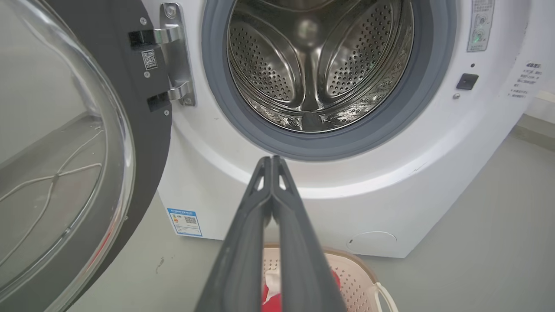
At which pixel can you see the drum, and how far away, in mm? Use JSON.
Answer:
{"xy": [316, 65], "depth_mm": 668}

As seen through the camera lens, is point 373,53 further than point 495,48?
Yes

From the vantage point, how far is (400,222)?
466 mm

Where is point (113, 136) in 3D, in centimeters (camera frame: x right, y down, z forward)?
(-14.4, -1.2, 18.8)

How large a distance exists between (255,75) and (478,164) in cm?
61.1

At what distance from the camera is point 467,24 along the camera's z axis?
0.837ft

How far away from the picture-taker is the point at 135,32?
9.18 inches

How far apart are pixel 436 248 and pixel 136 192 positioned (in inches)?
30.05

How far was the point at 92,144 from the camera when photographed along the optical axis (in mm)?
224

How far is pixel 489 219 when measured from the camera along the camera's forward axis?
2.245ft

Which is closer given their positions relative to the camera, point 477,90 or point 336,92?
point 477,90

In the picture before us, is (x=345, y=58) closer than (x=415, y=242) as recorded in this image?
No

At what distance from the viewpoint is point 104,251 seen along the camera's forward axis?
0.187 metres

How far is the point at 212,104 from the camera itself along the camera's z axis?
1.169ft

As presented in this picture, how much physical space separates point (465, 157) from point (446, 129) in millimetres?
62

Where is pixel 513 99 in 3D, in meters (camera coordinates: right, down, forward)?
(0.335, -0.072, 0.283)

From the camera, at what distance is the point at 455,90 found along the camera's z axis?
1.000ft

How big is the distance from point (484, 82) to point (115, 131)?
455 mm
